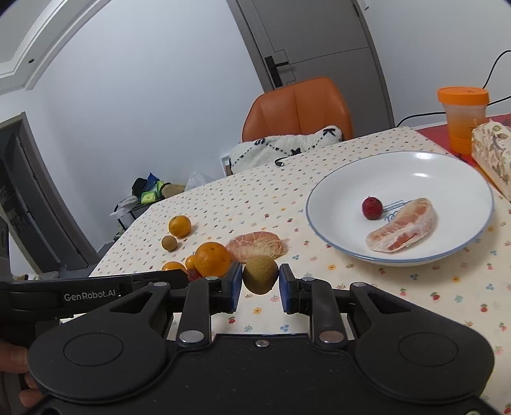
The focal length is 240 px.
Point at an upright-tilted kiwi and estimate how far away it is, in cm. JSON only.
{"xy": [260, 274], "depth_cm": 12.4}
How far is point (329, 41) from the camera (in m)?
1.243
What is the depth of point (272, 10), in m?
1.162
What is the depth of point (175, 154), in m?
1.748
